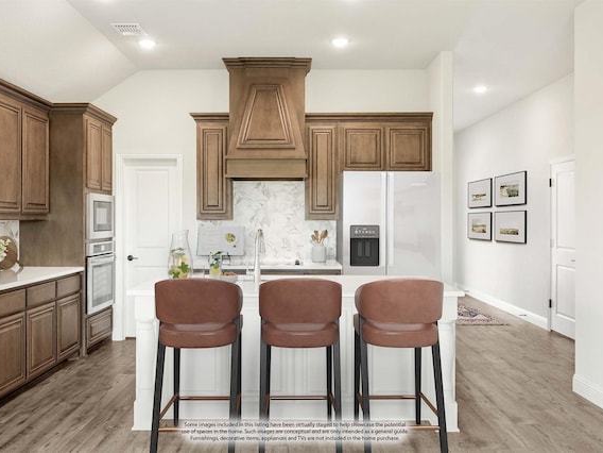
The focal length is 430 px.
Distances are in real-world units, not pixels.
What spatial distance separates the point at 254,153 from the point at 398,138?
158cm

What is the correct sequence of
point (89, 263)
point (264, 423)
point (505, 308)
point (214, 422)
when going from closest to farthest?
point (264, 423)
point (214, 422)
point (89, 263)
point (505, 308)

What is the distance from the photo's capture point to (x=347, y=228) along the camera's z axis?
4.29 meters

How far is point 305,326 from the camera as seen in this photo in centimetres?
231

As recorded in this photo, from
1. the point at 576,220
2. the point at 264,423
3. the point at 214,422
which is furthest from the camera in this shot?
the point at 576,220

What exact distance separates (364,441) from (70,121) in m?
3.90

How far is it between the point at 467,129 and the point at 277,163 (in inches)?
191

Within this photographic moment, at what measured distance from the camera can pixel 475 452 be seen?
2473 millimetres

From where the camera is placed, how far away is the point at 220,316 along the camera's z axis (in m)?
2.22

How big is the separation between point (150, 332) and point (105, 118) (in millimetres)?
2915

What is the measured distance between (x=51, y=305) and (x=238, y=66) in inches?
116

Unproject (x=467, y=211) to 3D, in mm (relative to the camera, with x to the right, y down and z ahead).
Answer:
(2996, -278, 7746)

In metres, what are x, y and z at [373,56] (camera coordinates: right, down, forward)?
(0.77, -1.82, 4.60)

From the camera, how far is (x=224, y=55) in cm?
452

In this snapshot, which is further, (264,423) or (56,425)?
(56,425)

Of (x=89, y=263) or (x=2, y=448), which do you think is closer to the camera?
(x=2, y=448)

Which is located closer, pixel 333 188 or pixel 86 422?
pixel 86 422

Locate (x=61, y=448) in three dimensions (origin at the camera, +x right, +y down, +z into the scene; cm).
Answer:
(-141, 130, 248)

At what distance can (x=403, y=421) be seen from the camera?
277cm

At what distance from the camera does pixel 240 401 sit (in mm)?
2629

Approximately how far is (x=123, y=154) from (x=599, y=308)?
15.8ft

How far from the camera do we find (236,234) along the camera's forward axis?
4.83 meters

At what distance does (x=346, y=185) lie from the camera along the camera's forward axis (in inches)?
168
